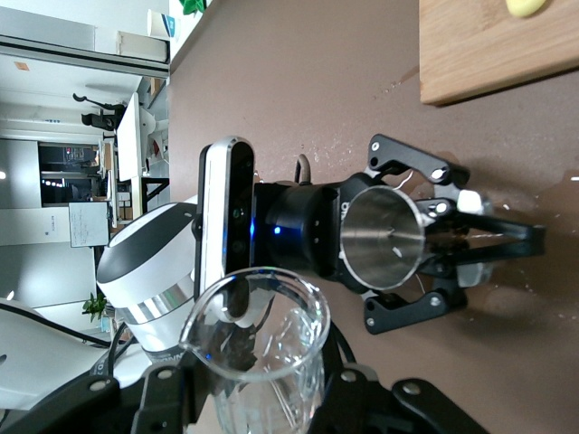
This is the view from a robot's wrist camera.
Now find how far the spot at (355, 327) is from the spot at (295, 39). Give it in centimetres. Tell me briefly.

Estimated: 37.5 centimetres.

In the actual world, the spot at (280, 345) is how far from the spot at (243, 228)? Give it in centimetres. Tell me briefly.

My estimate is 8.2 centimetres.

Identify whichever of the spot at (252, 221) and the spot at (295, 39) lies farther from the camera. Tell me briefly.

It would be the spot at (295, 39).

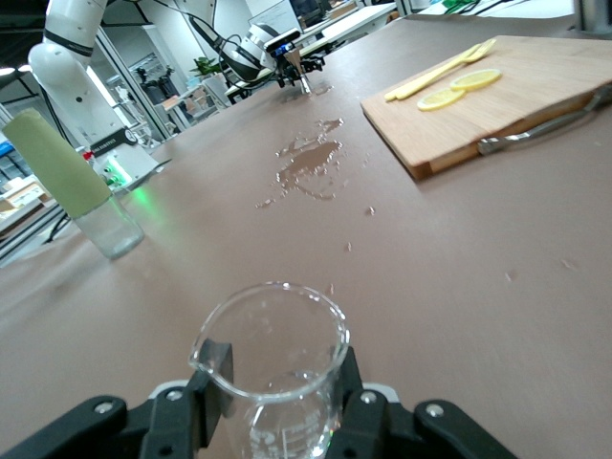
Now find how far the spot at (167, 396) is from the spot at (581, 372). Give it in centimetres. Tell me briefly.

Estimated: 16.6 centimetres.

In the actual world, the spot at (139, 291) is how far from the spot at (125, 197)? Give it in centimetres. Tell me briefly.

My estimate is 64.4 centimetres.

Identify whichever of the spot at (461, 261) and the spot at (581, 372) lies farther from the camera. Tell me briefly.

It would be the spot at (461, 261).

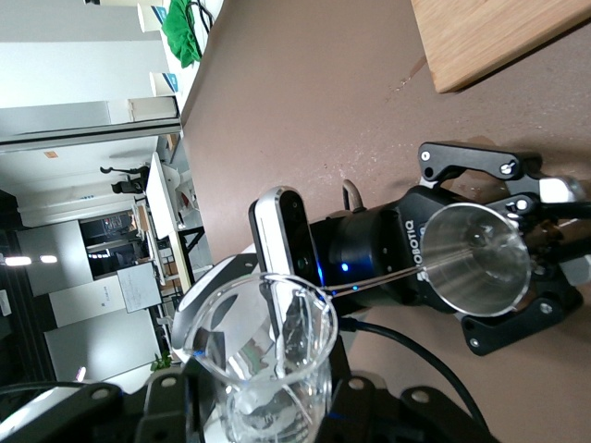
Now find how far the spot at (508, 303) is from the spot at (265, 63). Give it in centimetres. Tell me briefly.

Estimated: 48.8 centimetres.

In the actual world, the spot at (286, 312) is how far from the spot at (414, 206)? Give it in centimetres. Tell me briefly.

My estimate is 11.6 centimetres.

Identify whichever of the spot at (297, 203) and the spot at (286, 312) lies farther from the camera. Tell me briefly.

It would be the spot at (297, 203).

